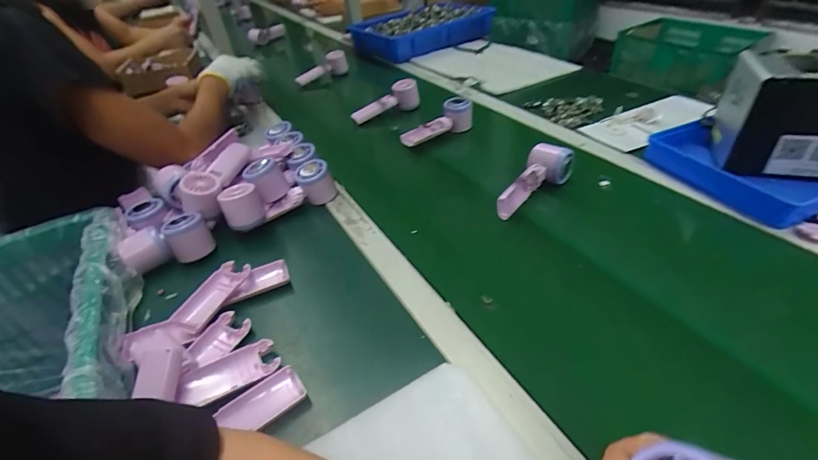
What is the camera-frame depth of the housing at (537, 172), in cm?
60.2
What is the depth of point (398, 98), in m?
0.93
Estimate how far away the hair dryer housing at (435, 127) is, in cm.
80.6
